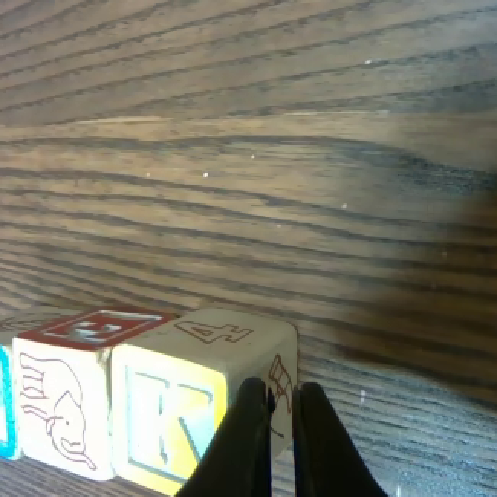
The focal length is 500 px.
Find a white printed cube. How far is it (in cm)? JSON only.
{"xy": [63, 349], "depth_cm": 11.1}
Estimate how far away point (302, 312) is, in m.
0.117
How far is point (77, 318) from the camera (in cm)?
13.3
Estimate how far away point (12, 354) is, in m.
0.119
